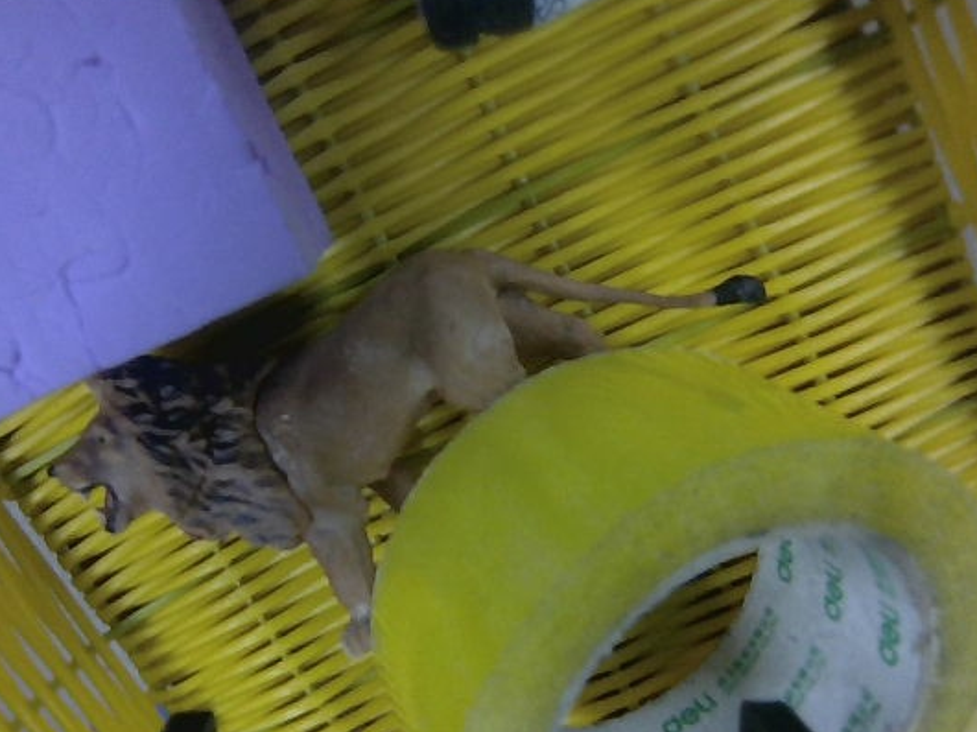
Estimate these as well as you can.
Which side of the toy lion at pixel x=351, y=397, right or left from the camera's view, can a gripper come in from sideways with no risk of bumping the purple block at pixel x=37, y=177?
1) left 2) right
-> 2) right
In OpenGL-style texture coordinates with v = 0 at the bottom of the image, which has the smaller v, the purple block at pixel x=37, y=177 or the toy lion at pixel x=351, y=397?
1) the purple block 2) the toy lion
-> 2) the toy lion
If the picture were reflected across its vertical centre line, is the toy lion at pixel x=351, y=397 then to the left or right of the purple block at pixel x=37, y=177?
1) left 2) right
-> 1) left
A scan reads the image's pixels row by row starting from the top. Which does it reach first, the purple block at pixel x=37, y=177 or the toy lion at pixel x=351, y=397?
1) the purple block 2) the toy lion
-> 1) the purple block
